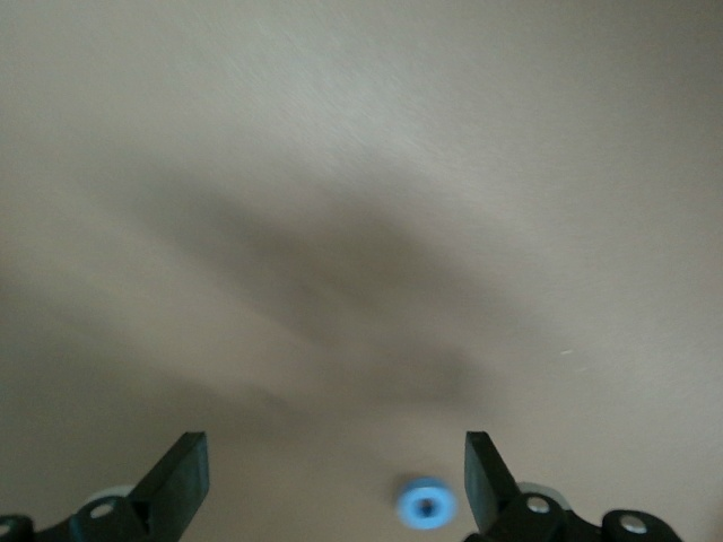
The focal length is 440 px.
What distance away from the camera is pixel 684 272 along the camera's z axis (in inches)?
7.62

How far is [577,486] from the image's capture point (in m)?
0.219

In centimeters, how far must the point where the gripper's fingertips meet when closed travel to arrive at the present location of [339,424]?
4.7

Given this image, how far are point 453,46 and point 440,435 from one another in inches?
6.80

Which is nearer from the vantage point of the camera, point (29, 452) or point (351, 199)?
point (351, 199)

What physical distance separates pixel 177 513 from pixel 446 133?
0.540 ft

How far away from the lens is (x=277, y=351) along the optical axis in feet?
0.661

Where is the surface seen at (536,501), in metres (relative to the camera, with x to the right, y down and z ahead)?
(0.041, 0.054, 0.104)

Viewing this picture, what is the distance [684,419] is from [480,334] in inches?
4.36

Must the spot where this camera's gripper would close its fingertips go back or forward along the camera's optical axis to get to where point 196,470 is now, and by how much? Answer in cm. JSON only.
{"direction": "back", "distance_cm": 2.4}

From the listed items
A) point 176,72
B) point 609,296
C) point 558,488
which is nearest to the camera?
point 176,72

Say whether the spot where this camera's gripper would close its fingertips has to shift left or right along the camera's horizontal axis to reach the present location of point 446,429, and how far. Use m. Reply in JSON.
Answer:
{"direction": "right", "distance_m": 0.050}

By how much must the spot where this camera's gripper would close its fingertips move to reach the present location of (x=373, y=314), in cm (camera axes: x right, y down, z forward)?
(1.4, -4.5, 3.3)

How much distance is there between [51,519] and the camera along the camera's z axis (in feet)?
0.724

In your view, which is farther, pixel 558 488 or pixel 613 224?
pixel 558 488

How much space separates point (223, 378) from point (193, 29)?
14.9cm

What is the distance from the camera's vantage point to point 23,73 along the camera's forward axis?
0.174 m

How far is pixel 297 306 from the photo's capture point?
0.197 meters

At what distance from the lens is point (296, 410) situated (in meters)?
0.208

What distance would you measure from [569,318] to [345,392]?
10.9 centimetres

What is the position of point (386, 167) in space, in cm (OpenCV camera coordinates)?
(0.9, -4.5, 18.3)

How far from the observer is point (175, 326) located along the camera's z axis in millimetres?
199

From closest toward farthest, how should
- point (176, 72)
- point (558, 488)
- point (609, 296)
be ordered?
1. point (176, 72)
2. point (609, 296)
3. point (558, 488)

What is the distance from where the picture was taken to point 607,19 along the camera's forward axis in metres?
0.171

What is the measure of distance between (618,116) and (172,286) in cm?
20.3

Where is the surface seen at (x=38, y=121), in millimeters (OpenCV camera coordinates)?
(-134, -64, 179)

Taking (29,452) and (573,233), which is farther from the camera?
(29,452)
